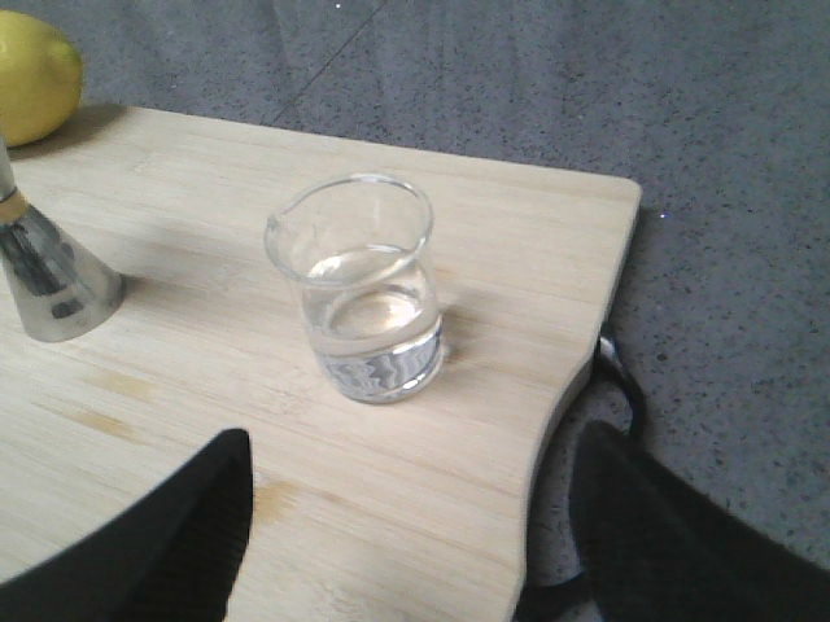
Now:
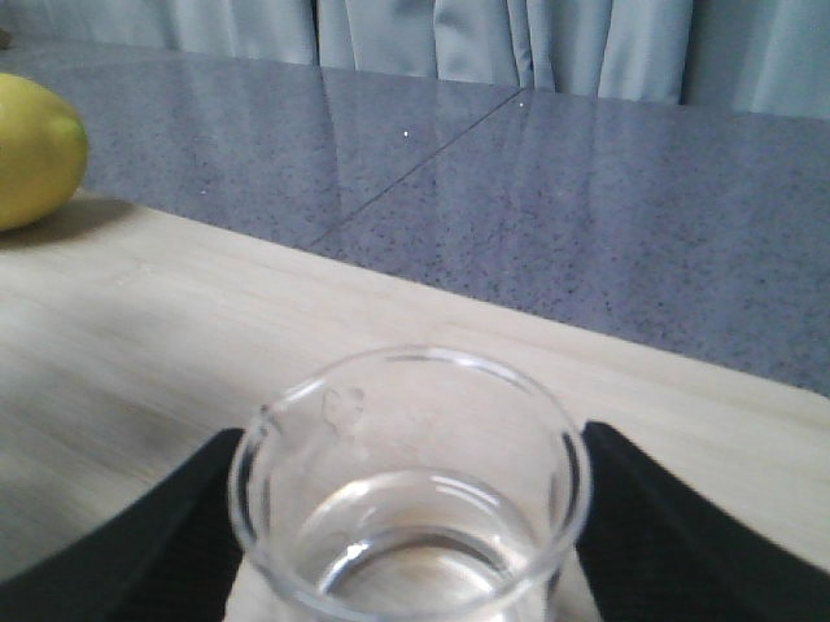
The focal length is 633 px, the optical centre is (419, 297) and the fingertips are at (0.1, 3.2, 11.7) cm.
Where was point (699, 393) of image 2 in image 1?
[549, 190]
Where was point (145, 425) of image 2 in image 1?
[192, 260]
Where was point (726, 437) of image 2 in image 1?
[562, 214]
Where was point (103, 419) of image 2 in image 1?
[166, 261]
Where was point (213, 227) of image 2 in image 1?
[192, 116]
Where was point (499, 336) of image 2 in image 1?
[420, 172]
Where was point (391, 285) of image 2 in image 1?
[340, 145]
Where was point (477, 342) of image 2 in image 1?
[406, 177]
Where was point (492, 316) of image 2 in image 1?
[413, 158]
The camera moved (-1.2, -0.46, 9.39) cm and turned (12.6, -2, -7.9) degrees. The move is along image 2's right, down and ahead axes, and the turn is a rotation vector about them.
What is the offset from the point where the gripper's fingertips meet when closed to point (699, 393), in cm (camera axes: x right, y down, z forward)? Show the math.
Same point in image 1: (549, 190)
Lens distortion: small
Corrected for the turn = (549, 190) rotated by (-12.6, 2, 7.9) degrees = (575, 350)
Shift in x = 575 - 699 = -124 px
Pixels from centre = 575 - 419 = 156 px
Depth = (focal length × move right - pixels from centre × move ahead) / shift = (633 × (-1.2) - 156 × 9.39) / (-124) = (-759.6 - 1464.84) / (-124) = -2224.44 / (-124) = 17.9 cm
Right of the camera = (x - centre x) × depth / focal length = (699 - 419) × 17.9 / 633 = 7.9 cm
Down from the camera = (y - centre y) × depth / focal length = (393 - 297) × 17.9 / 633 = 2.7 cm
Offset = (right, down, depth) - fingertips = (7.9, 2.7, 17.9) - (0.1, 3.2, 11.7) = (7.8, -0.5, 6.2) cm
If I closed now, would that point be between the fingertips? no
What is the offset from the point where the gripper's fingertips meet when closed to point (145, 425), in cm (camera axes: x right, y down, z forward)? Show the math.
Same point in image 1: (192, 260)
Lens distortion: small
Corrected for the turn = (192, 260) rotated by (-12.6, 2, 7.9) degrees = (213, 370)
Shift in x = 213 - 145 = 68 px
Pixels from centre = 213 - 419 = -206 px
Depth = (focal length × move right - pixels from centre × move ahead) / shift = (633 × (-1.2) - (-206) × 9.39) / 68 = (-759.6 - (-1934.34)) / 68 = 1174.74 / 68 = 17.3 cm
Right of the camera = (x - centre x) × depth / focal length = (145 - 419) × 17.3 / 633 = -7.5 cm
Down from the camera = (y - centre y) × depth / focal length = (425 - 297) × 17.3 / 633 = 3.5 cm
Offset = (right, down, depth) - fingertips = (-7.5, 3.5, 17.3) - (0.1, 3.2, 11.7) = (-7.6, 0.3, 5.6) cm
If I closed now, would that point be between the fingertips? no
